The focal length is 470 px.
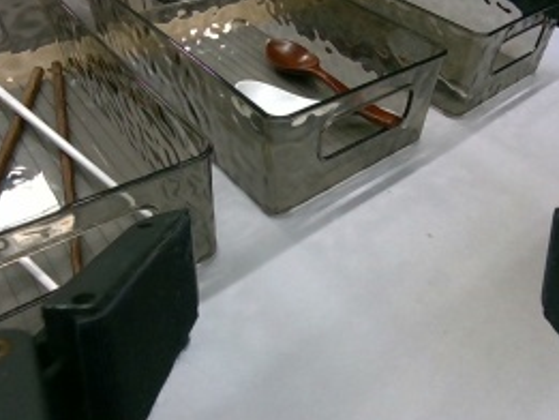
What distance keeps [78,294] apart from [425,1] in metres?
0.551

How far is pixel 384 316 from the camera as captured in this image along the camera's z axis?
0.251m

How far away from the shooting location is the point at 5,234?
0.613 ft

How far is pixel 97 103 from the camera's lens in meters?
0.372

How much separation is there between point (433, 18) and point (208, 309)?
277mm

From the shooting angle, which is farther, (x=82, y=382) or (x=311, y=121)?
(x=311, y=121)

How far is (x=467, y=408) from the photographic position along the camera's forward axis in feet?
0.707

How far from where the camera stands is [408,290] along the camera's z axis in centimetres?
26.2

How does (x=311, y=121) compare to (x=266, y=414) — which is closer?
(x=266, y=414)

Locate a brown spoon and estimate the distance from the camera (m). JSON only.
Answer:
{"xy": [309, 63], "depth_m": 0.396}

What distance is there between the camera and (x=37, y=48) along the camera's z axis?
39.7 cm

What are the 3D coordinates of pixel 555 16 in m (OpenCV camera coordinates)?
(0.255, -0.180, 0.398)

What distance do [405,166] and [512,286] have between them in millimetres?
118

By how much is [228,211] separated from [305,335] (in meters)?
0.100

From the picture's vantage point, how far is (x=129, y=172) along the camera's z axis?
1.065ft

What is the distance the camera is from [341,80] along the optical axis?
1.351 feet

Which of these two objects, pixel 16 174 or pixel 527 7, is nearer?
pixel 16 174

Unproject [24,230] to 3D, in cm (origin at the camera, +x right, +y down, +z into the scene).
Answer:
(-9.7, 0.8, 19.0)
